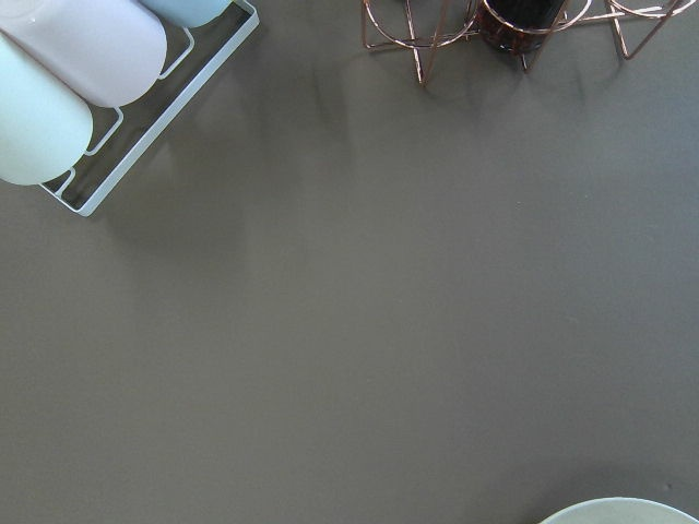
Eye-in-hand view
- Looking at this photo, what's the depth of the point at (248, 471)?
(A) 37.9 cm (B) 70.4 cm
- A
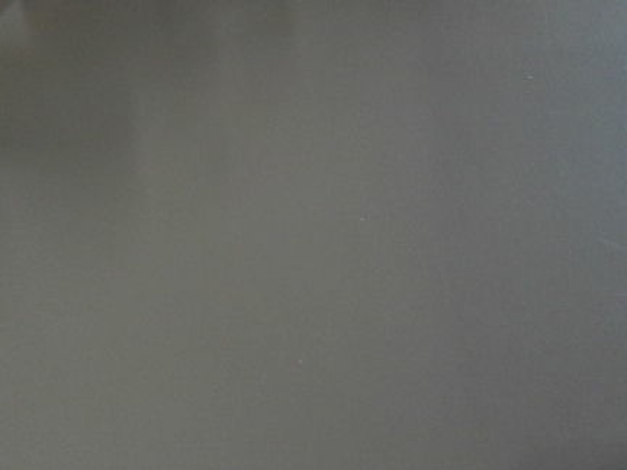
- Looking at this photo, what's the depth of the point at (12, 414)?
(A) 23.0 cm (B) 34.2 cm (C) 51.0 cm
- B
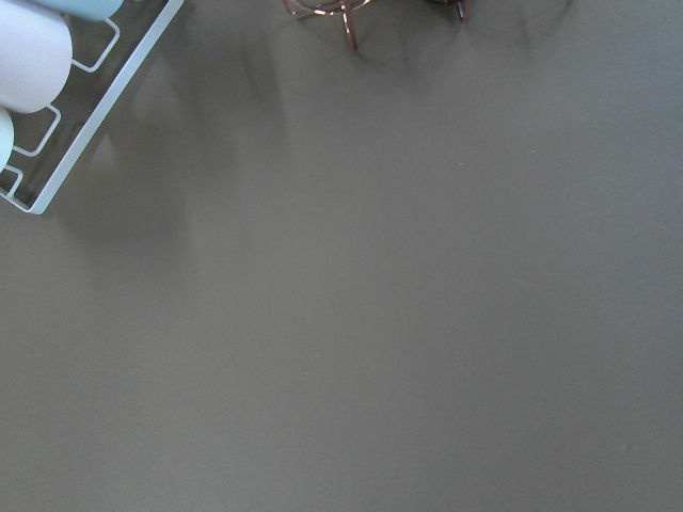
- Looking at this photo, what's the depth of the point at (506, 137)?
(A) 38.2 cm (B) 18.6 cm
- A
